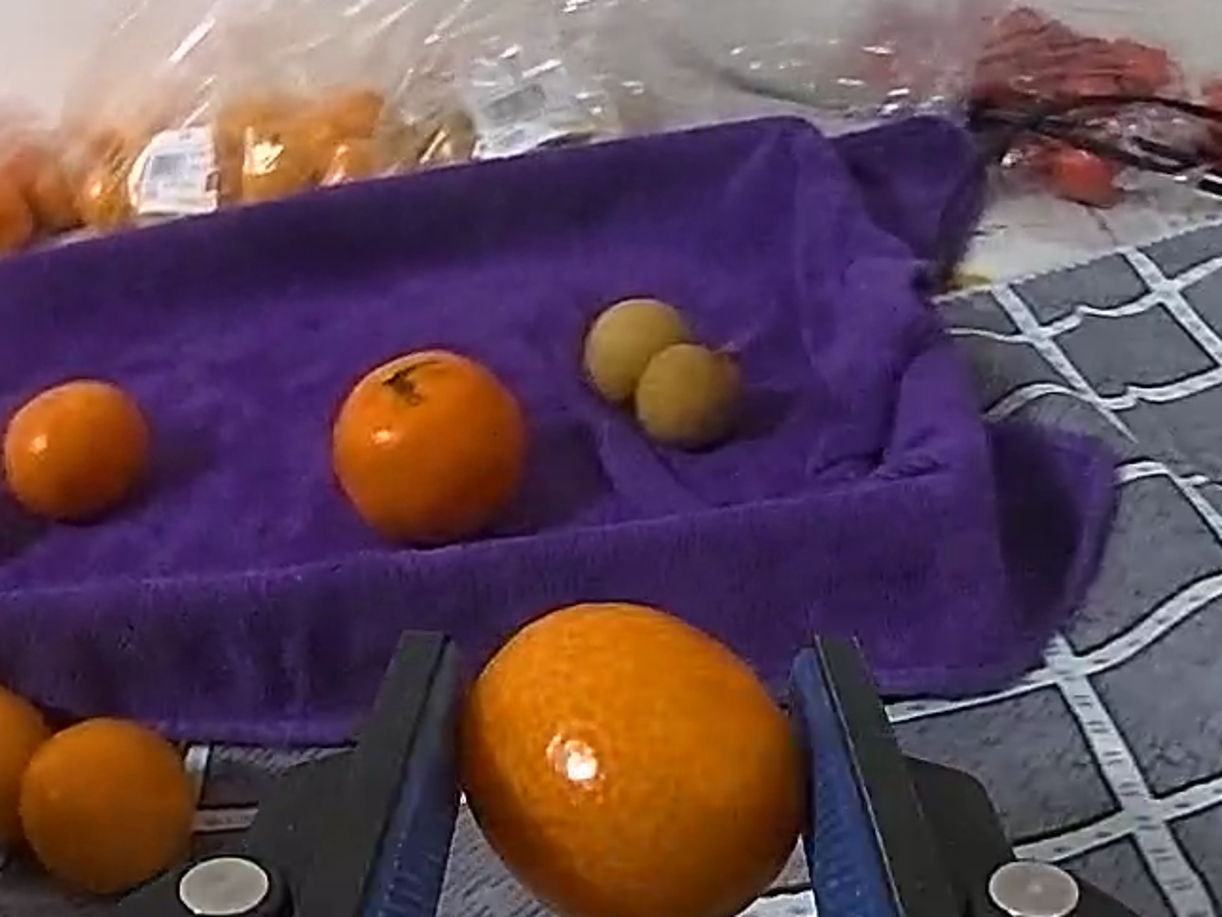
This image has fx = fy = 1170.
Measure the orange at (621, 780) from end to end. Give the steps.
Actual span ≈ 3.0 cm
Edge pixels: (521, 881), (741, 661)
Span in the image = √((741 - 521)² + (881 - 661)²) = 311 px
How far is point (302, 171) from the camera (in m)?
0.448
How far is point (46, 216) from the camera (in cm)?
51.6
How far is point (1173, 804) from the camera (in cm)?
16.4
